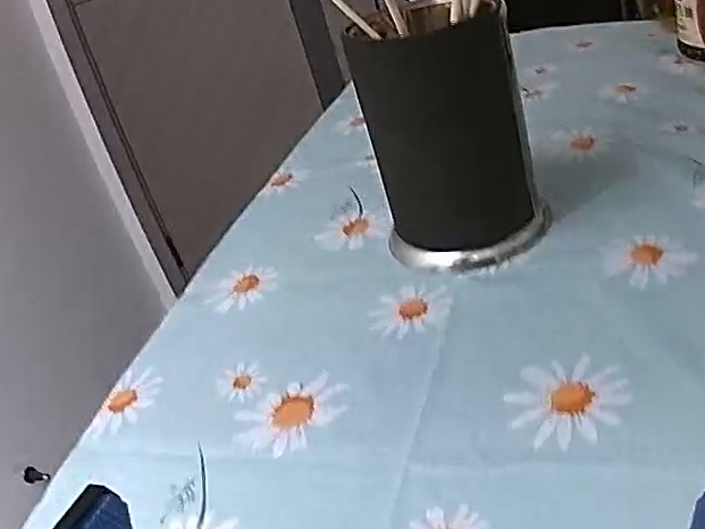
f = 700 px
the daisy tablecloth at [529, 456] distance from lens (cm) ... 33
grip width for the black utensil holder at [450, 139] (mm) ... 100
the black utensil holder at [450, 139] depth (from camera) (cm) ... 42
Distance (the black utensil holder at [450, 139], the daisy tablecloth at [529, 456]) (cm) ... 20
